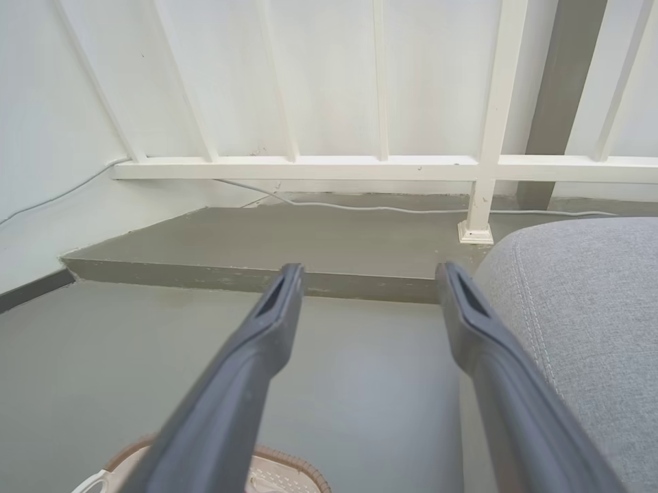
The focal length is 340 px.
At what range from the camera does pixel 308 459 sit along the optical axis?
0.493m

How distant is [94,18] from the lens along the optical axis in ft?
2.196

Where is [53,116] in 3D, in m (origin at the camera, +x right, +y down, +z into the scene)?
(-0.571, -0.271, 0.724)

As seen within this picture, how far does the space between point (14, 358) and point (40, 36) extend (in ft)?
2.121

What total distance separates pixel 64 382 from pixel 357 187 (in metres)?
0.763

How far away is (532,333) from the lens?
0.850 ft

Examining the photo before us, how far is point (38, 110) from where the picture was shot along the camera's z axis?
2.322ft

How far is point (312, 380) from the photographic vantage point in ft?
1.939

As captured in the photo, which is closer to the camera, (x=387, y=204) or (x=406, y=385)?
(x=406, y=385)

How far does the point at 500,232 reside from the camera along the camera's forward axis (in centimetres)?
72.2

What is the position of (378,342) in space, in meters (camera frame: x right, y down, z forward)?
(0.093, 0.180, 0.630)

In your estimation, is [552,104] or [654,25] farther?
[552,104]

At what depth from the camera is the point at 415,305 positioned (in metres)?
0.683

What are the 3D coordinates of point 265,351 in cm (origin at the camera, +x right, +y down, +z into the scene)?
(-1.5, 2.5, 8.0)

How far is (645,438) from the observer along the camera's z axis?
6.68 inches

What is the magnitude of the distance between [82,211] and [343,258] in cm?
64.2

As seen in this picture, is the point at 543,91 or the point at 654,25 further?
the point at 543,91

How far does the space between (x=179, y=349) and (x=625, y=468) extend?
2.287 ft

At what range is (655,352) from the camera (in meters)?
0.200

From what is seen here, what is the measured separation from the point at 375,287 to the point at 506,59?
45.7cm

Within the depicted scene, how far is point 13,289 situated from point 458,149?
3.668 ft
